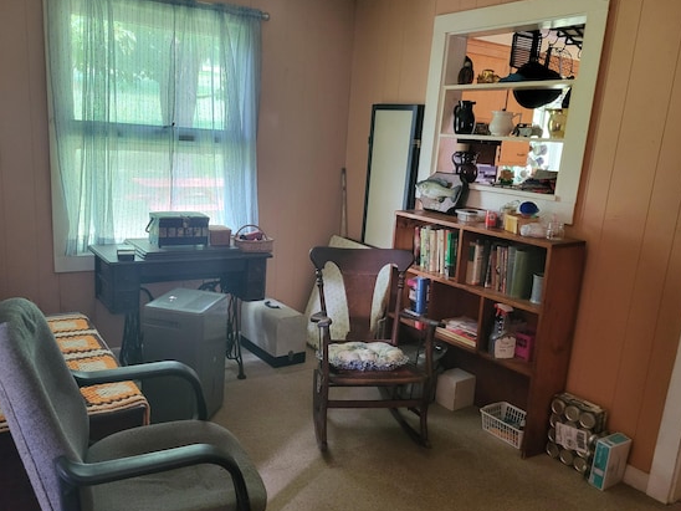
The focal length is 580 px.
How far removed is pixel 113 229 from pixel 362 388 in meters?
1.78

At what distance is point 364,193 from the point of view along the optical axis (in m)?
4.20

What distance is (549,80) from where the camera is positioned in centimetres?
300

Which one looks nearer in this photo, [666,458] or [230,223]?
[666,458]

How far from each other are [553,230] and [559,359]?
634mm

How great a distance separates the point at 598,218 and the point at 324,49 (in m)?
2.28

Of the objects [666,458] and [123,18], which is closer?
[666,458]

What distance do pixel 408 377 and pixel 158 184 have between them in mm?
1924

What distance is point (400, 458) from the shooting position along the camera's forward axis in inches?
109

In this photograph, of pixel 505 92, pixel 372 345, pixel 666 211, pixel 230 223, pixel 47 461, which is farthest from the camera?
pixel 505 92

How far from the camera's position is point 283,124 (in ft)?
13.2

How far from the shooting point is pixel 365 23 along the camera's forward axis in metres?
4.14

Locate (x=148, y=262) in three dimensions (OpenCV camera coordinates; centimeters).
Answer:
(-104, 4, 311)

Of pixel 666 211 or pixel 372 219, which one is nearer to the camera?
pixel 666 211

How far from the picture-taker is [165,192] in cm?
358

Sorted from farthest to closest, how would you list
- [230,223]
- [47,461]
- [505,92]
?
[505,92], [230,223], [47,461]

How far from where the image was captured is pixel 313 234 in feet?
14.3

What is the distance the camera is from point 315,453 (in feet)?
8.99

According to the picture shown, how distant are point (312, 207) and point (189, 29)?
4.83ft

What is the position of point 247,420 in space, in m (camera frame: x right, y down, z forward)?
(-0.49, 0.87, 3.00)

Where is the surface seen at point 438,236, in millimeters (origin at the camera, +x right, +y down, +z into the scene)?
(555, -105, 3333)

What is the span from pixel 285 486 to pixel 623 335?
1.67 metres

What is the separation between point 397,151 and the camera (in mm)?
3874
